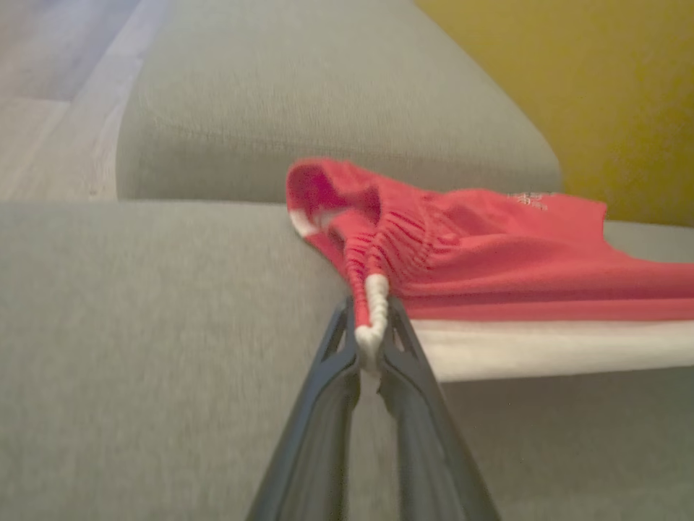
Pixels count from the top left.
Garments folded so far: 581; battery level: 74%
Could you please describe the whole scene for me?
A red garment with a white strip along its lower edge lies on grey upholstery, with its ribbed edge pinched between two dark gripper jaws. Behind it is another grey padded section, with a mustard-yellow surface at the upper right. A pale wood-look floor is visible at the upper left.
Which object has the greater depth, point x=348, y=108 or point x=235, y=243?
Point x=348, y=108.
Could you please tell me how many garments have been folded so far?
581 garments
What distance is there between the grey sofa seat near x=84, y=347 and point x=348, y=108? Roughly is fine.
14 inches.
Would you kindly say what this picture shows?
A dark gripper is holding the edge of a red and white piece of clothing over a grey upholstered surface.
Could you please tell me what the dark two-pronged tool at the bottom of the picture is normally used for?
It is normally used for gripping and holding things.
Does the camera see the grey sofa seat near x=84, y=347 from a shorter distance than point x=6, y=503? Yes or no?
No.
